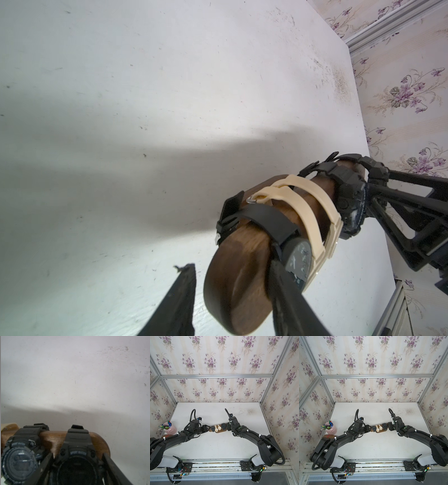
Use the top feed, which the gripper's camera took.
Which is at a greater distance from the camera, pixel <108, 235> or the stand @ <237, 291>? pixel <108, 235>
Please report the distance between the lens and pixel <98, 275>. around 13.1 centimeters
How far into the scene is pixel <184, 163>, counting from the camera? around 17.9 centimeters
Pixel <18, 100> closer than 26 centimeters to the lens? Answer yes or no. yes
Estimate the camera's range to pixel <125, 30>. around 16.6 centimeters
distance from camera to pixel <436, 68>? around 49.1 centimeters
